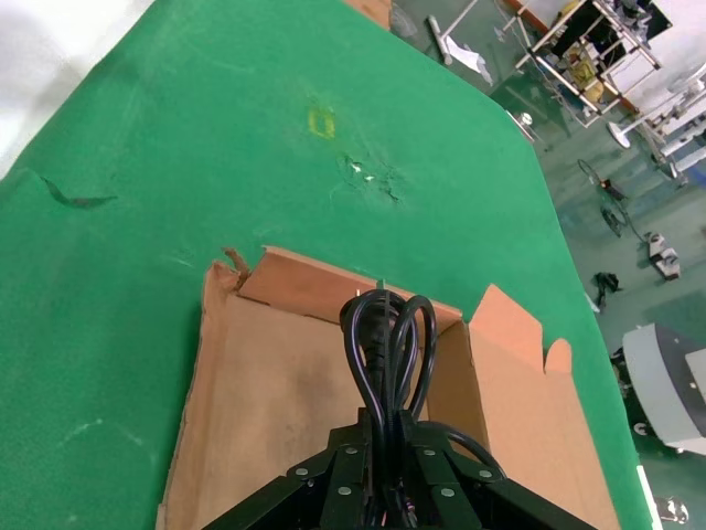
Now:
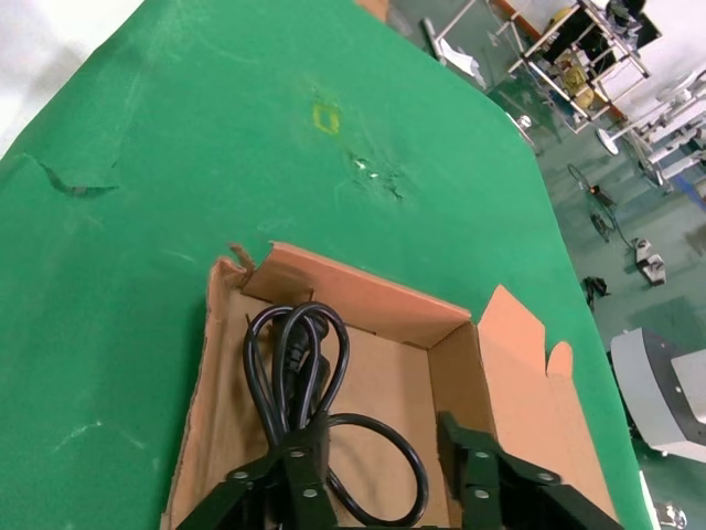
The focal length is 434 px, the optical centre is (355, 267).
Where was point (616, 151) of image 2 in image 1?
[627, 145]
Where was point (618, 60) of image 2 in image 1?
[627, 52]
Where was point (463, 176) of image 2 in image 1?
[461, 175]
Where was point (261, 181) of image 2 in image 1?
[257, 187]
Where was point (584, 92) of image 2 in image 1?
[593, 85]
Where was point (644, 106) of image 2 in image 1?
[656, 98]
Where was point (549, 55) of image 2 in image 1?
[558, 49]
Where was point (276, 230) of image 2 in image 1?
[270, 234]
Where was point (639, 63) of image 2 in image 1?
[649, 54]
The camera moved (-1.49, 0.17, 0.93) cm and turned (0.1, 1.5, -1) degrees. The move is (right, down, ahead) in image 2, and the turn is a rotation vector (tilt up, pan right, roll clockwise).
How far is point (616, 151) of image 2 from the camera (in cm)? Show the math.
Match in image 1: (627, 145)
Lens distortion: small
With the camera's turn undone = (627, 145) rotated by (-0.1, -1.5, 1) degrees = (613, 152)
Shift in x = 613 - 616 = -3 px, too small to triangulate
Estimated depth ≈ 485.4 cm
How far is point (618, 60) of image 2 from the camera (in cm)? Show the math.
Match in image 1: (627, 52)
Lens distortion: small
With the camera's turn undone = (627, 52) rotated by (-0.1, -1.5, 1) degrees = (615, 61)
Shift in x = 615 - 618 = -3 px, too small to triangulate
Estimated depth ≈ 388.4 cm
